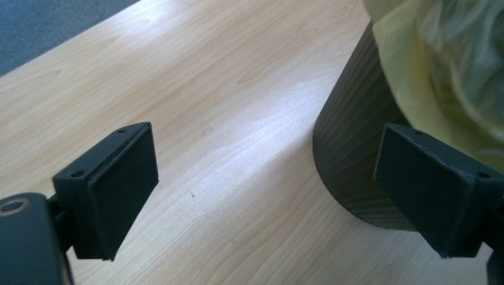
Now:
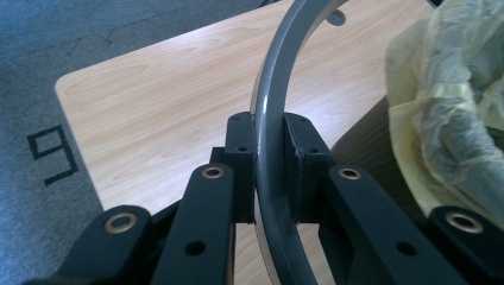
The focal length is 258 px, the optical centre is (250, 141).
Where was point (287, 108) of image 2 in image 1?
[248, 85]
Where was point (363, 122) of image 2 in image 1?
[343, 77]
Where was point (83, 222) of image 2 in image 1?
hidden
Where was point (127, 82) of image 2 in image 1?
[36, 97]
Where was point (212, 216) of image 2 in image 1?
on the gripper
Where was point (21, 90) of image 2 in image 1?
out of view
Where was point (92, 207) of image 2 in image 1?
hidden
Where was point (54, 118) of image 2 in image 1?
hidden
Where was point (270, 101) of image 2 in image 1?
moved
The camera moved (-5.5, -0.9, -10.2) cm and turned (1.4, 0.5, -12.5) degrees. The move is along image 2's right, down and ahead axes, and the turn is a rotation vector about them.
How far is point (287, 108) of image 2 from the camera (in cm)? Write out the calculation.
Match in image 1: (248, 85)
Lens distortion: small
Corrected for the turn = (248, 85) rotated by (-1.4, -0.5, 12.5) degrees = (257, 92)
Shift in x = 257 - 287 = -30 px
Pixels from centre = 257 - 250 = 7 px
Depth = (focal length * move right - pixels from centre * move ahead) / shift = (258 * (-5.5) - 7 * (-10.2)) / (-30) = (-1419 - (-71.4)) / (-30) = -1347.6 / (-30) = 44.9 cm
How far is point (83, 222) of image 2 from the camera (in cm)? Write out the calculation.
Match in image 1: hidden, so can't triangulate
Depth by eye ~ 89.9 cm
